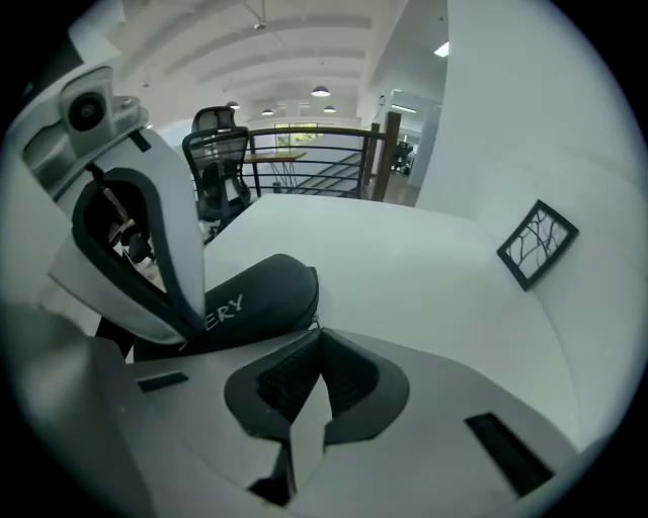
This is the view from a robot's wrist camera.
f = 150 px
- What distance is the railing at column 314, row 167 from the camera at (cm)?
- 199.8 cm
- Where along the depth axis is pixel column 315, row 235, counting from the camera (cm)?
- 23.8 cm
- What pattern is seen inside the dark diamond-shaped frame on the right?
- dark branching lines
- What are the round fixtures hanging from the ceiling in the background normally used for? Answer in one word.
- lighting
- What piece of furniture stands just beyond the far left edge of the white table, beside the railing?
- a black office chair
